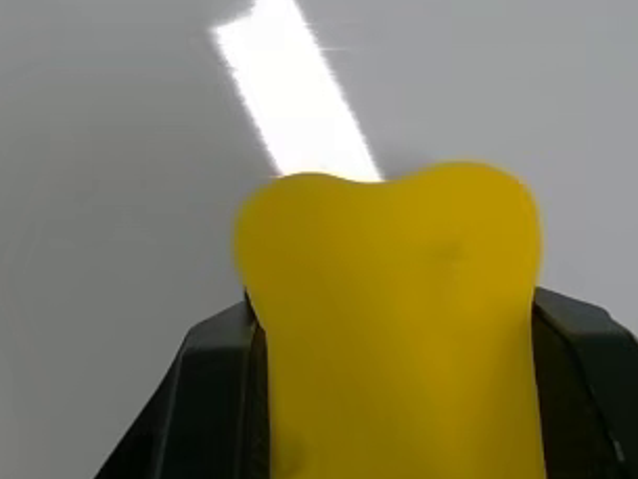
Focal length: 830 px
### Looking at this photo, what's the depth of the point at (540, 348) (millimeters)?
84 mm.

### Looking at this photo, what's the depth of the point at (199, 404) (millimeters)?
72 mm.

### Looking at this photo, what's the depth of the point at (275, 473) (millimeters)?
79 mm.

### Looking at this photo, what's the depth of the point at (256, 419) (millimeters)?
75 mm.

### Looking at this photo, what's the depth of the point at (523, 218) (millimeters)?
96 mm.

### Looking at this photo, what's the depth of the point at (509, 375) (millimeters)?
85 mm.

